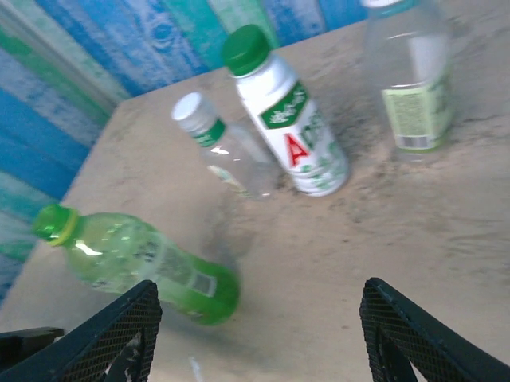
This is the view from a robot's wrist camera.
Input: Going to the white cap at 190,107 after the white bottle at 291,127, would the gripper head right or left?
a. left b. right
Output: a. left
Input: Sweeping your gaze from the left side of the picture, which of the white cap at 190,107 or the white bottle at 291,127 would you notice later?
a. the white cap b. the white bottle
Output: b. the white bottle
Input: Turn the image upside down: which of the dark green cap at 245,48 or the white bottle at 291,127 would now appear lower?
a. the dark green cap b. the white bottle
Output: a. the dark green cap
Input: Which of the white bottle at 291,127 or the dark green cap at 245,48 survives longer if the picture is cropped upward from its bottom?
a. the white bottle b. the dark green cap
Output: b. the dark green cap
